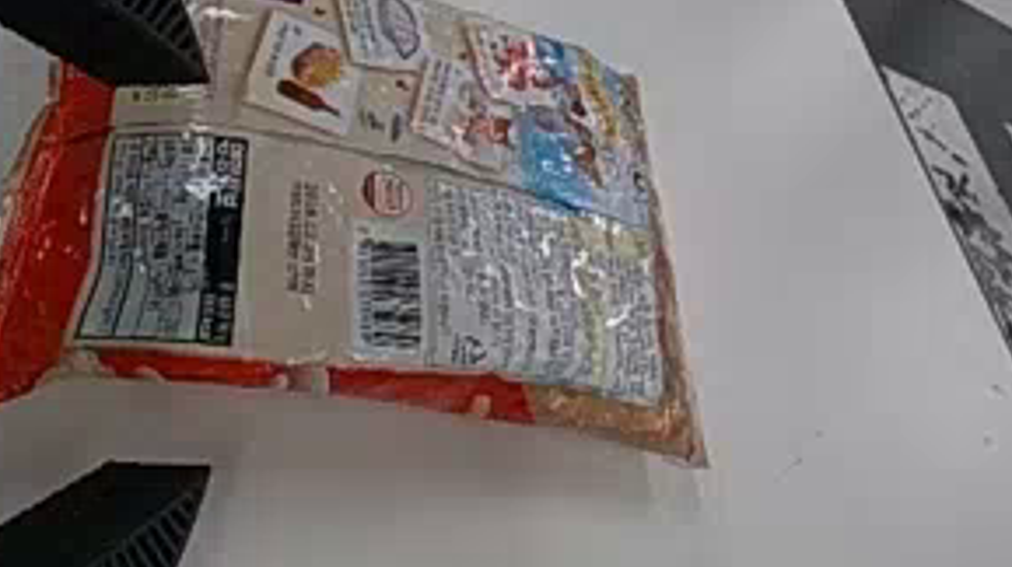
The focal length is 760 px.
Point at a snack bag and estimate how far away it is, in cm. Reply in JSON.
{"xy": [355, 222], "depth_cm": 20.7}
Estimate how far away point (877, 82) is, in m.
0.55
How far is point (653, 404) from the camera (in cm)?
24.6
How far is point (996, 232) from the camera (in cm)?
236.0
